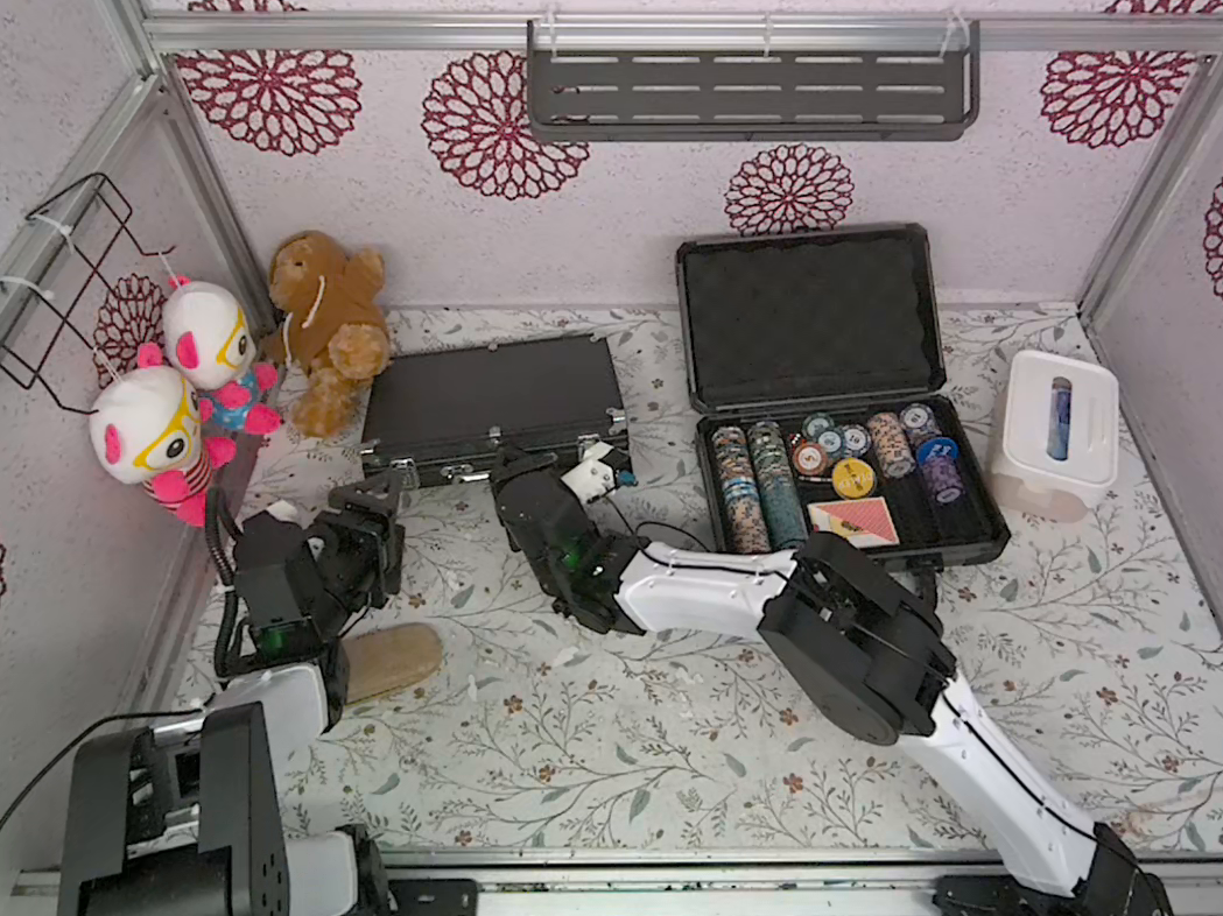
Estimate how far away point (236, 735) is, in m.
0.47
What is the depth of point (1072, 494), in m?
0.97
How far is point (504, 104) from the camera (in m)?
1.04
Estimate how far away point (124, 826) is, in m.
0.44
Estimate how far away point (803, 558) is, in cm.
62.3
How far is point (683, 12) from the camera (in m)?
0.94
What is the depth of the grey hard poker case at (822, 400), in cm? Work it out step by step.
True size: about 33.4 cm
Edges: (692, 410), (953, 391)
Size in pixels = sqrt((953 - 692)^2 + (410 - 391)^2) = 262 px
Focal length: about 870 px
Distance from the camera = focal length * true size / size in pixels = 870 * 33.4 / 262 = 110.9 cm
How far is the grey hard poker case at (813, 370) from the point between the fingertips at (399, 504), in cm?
52.3
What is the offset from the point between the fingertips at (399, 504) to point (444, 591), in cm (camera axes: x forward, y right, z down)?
6.3, 3.3, 10.5
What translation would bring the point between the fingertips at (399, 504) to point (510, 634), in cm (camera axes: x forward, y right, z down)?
3.2, 11.1, 14.5
